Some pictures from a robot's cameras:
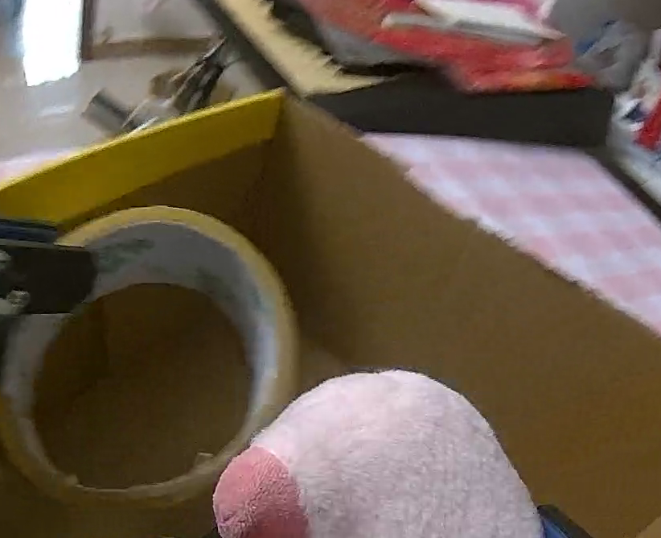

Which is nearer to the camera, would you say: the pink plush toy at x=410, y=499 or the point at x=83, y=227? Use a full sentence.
The nearer to the camera, of the pink plush toy at x=410, y=499 and the point at x=83, y=227, is the pink plush toy at x=410, y=499.
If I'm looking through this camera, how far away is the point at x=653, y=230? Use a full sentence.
The camera is separated from the point at x=653, y=230 by 508 mm.
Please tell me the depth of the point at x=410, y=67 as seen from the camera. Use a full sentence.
Seen from the camera, the point at x=410, y=67 lies at a depth of 550 mm.
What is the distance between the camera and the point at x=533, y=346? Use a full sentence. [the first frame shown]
The image puts the point at x=533, y=346 at a depth of 220 mm.
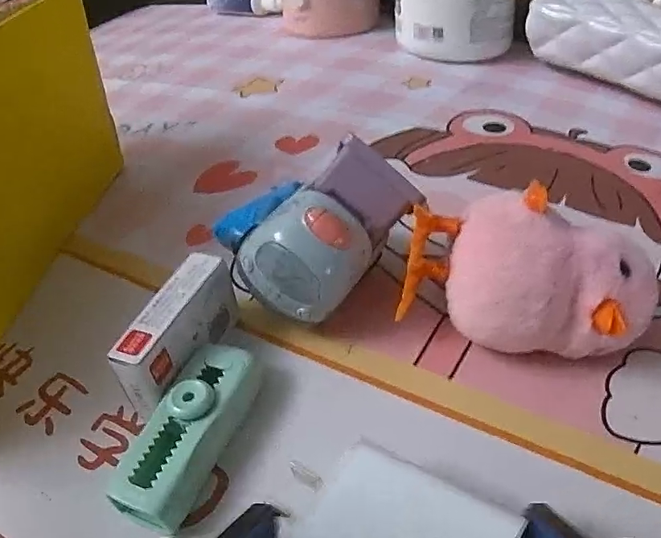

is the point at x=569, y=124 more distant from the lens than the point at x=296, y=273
yes
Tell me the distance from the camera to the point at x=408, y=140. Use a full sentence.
The depth at the point at x=408, y=140 is 337 mm.
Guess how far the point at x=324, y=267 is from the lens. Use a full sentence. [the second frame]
By my estimate, the point at x=324, y=267 is 198 mm from the camera.
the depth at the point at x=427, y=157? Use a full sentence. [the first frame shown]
The point at x=427, y=157 is at a depth of 507 mm.
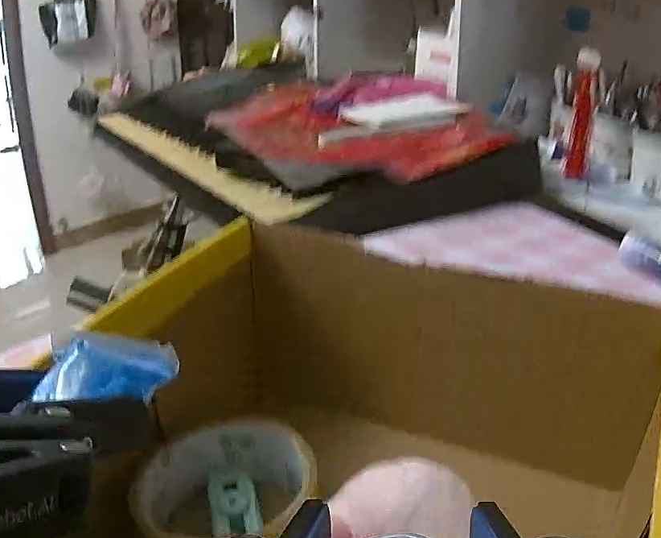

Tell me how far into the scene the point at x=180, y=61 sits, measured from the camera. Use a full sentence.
The point at x=180, y=61 has a depth from the camera of 2534 mm.
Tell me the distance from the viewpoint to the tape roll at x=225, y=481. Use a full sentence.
Looking through the camera, the tape roll at x=225, y=481 is about 290 mm away.
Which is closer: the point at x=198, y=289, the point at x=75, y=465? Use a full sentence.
Weighing the point at x=198, y=289 against the point at x=75, y=465 for camera distance, the nearer is the point at x=75, y=465.
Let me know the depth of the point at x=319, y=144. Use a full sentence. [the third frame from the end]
The camera sees the point at x=319, y=144 at a depth of 257 mm.
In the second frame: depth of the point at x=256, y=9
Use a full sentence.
Seen from the camera, the point at x=256, y=9 lies at a depth of 569 mm.
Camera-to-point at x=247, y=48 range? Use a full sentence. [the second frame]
The point at x=247, y=48 has a depth from the camera of 496 mm.
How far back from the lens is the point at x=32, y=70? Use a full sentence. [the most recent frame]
The point at x=32, y=70 is at a depth of 2212 mm.
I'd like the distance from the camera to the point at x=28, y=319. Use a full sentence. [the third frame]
Looking through the camera, the point at x=28, y=319 is about 2044 mm away.
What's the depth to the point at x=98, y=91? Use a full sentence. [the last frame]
Along the camera's viewing axis, the point at x=98, y=91 is 2365 mm out.
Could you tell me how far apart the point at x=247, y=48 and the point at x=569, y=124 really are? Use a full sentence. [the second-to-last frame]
distance from the point at x=247, y=48 to the point at x=569, y=124 is roughly 283 mm
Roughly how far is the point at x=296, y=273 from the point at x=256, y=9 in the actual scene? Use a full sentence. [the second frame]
Measured in 3D, the distance from the point at x=296, y=273 to the point at x=256, y=9 is 461 mm.
